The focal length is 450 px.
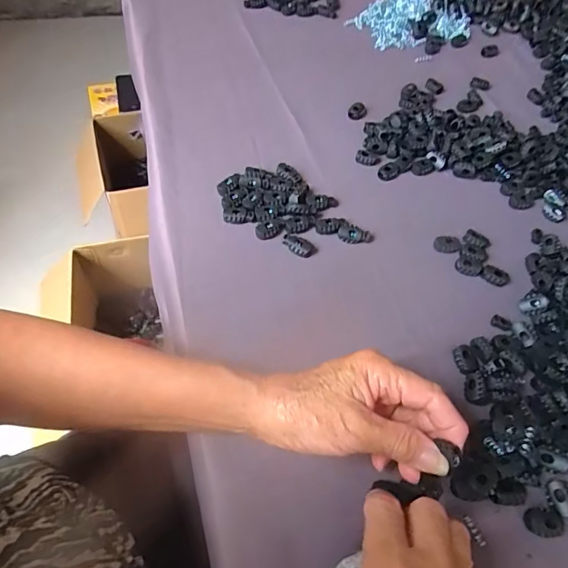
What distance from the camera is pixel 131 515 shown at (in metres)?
0.365

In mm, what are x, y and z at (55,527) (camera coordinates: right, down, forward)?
(-146, 155, 288)

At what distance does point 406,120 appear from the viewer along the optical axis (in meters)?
0.507

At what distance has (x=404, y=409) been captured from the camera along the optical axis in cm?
30.4

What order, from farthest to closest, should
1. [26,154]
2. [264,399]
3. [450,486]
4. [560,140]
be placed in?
[26,154] → [560,140] → [450,486] → [264,399]

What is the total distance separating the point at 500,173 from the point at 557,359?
220 mm

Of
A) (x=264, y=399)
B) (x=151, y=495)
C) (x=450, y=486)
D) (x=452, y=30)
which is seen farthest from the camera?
(x=452, y=30)

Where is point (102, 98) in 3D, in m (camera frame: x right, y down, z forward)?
(-0.474, -0.483, 1.175)

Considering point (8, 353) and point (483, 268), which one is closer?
point (8, 353)

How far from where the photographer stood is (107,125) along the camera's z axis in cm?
101.2

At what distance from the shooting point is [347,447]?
26.4 cm

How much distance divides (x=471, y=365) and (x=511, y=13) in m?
0.576

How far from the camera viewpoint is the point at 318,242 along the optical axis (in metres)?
0.421

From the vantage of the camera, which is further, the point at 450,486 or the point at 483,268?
the point at 483,268

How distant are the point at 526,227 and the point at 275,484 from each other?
343 mm

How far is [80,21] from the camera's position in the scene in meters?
1.616

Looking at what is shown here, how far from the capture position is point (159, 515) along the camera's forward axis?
36.7cm

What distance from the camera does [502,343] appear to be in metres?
0.366

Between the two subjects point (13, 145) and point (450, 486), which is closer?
point (450, 486)

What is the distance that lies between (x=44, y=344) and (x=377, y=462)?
0.228m

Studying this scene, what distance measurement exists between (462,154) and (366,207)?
12.4cm

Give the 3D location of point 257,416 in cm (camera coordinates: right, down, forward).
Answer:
(-1.6, 8.0, 27.3)

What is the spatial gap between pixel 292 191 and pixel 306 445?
0.254 m
